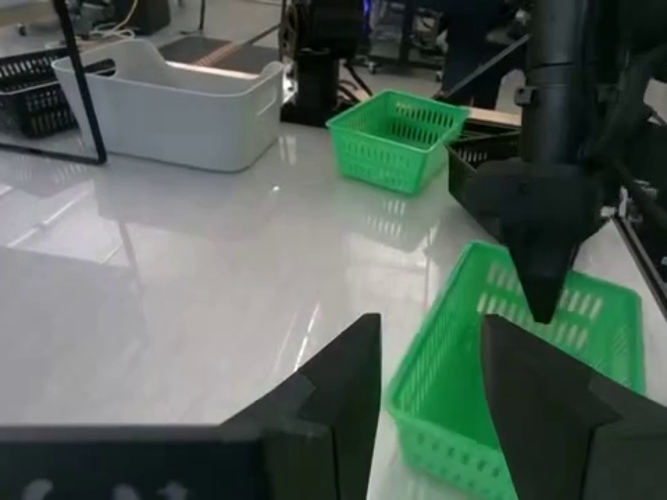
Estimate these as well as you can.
Query: How far in front of the end effector tip, along its axis, is the bright green slotted basket near (x=452, y=379)?
[a] 14.1 cm
[b] 23.3 cm
[c] 8.6 cm
Result: [a] 14.1 cm
Query: What is the vertical displacement of the bright green slotted basket near (x=452, y=379) from the gripper axis in the gripper's frame?
[a] down: 11.5 cm
[b] up: 11.5 cm
Result: [a] down: 11.5 cm
Query: You're trying to reach the bright green slotted basket near (x=452, y=379). Move left or right?
[a] left
[b] right
Result: [b] right
